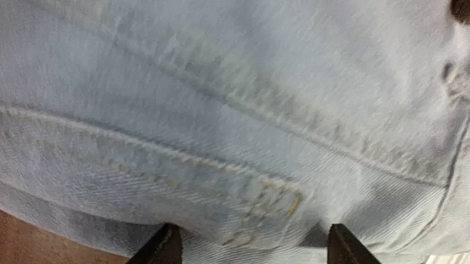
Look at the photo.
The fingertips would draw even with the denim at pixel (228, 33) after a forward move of 29 mm.
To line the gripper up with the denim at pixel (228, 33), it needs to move 9 mm to the left.
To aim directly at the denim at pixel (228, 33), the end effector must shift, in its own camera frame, up.
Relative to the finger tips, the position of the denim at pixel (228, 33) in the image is higher.
